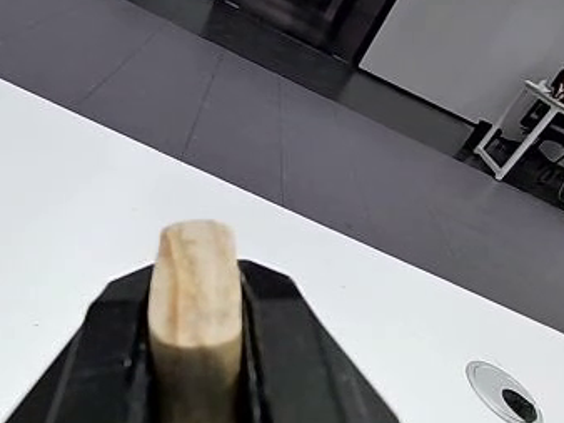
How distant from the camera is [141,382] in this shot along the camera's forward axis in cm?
6.1

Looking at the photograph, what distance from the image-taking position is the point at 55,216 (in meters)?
0.314

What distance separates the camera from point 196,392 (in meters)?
0.065

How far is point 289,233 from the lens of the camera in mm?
451

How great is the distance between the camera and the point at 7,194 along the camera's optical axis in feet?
1.016

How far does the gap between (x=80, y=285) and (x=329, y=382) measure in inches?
9.63

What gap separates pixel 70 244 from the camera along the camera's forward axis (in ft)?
0.982

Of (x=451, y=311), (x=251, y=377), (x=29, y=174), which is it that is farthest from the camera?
(x=451, y=311)

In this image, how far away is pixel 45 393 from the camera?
0.059 meters

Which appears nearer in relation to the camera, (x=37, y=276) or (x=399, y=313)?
(x=37, y=276)

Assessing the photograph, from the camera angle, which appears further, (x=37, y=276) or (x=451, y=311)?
(x=451, y=311)

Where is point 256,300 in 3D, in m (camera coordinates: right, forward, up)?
(-0.004, 0.075, -0.013)

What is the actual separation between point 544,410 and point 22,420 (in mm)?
431

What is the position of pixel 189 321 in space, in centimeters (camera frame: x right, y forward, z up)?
(-1.3, 6.7, -1.5)

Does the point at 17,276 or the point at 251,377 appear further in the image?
the point at 17,276

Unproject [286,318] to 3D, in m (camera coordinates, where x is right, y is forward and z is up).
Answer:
(0.001, 0.072, -0.015)

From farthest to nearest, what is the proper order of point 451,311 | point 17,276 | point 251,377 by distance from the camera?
point 451,311 > point 17,276 > point 251,377

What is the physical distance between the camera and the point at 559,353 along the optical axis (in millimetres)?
499

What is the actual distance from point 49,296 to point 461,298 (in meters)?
0.387

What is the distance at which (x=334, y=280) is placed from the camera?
1.371ft

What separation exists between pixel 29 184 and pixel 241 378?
0.312 metres

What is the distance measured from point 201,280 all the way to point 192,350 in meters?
0.014
